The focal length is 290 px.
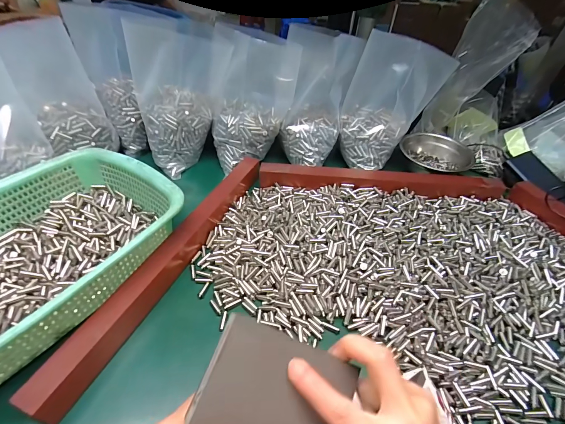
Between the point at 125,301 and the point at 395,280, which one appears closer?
the point at 125,301

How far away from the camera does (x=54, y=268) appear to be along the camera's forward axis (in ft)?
1.12

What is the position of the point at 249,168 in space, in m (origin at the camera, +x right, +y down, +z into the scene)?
(-0.054, -0.073, 0.482)

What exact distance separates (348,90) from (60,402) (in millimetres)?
525

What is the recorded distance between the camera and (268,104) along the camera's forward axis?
527 millimetres

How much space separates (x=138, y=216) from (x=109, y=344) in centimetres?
17.7

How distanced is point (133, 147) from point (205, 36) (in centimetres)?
23.1

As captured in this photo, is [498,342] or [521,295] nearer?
[498,342]

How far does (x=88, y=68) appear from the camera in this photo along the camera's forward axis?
19.29 inches

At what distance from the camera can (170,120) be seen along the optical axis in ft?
1.55

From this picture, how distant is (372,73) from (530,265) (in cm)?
34.6

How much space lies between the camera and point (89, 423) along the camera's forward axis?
25.7cm

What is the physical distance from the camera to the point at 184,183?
535 mm

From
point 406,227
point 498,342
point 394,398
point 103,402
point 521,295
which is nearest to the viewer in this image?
point 394,398

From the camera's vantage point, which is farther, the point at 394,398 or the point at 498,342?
the point at 498,342

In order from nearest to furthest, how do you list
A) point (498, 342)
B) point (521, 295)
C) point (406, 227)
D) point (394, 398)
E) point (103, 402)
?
1. point (394, 398)
2. point (103, 402)
3. point (498, 342)
4. point (521, 295)
5. point (406, 227)

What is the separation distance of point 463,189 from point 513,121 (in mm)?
280

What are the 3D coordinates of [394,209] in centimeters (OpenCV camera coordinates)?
(17.5, -0.3, 45.6)

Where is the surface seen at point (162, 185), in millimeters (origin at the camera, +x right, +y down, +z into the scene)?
(-151, -34, 367)

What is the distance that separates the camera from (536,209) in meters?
0.45

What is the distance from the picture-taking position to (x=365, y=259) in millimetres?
365

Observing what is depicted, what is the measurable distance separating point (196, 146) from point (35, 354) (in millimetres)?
359

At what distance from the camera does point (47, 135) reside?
43.1 cm
